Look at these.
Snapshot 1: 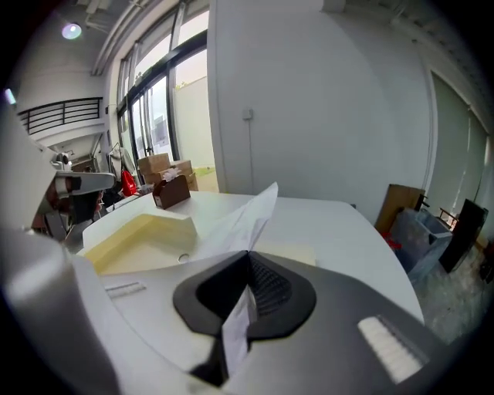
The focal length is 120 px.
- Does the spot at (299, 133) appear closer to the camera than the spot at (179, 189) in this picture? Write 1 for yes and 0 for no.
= 0
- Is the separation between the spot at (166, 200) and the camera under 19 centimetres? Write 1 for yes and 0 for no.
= 0
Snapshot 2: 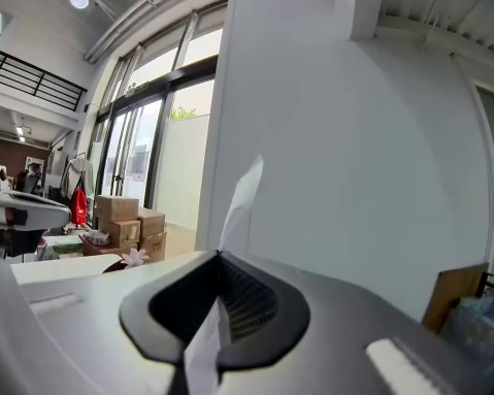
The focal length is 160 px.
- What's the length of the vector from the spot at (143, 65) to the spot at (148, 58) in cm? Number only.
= 18.9
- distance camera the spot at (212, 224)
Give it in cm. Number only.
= 106.8
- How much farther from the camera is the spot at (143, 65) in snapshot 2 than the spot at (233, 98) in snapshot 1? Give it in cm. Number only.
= 116.8
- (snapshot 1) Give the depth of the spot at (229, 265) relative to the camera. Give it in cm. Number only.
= 8.3
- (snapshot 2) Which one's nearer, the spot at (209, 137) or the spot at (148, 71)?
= spot at (209, 137)
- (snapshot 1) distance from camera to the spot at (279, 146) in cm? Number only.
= 89.1
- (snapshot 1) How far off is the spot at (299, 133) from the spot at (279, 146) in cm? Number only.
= 19.2
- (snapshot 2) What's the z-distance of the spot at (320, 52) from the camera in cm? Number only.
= 84.4
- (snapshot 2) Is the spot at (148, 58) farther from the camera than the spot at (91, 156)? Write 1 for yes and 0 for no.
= 0
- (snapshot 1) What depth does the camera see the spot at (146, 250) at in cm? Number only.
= 22.6
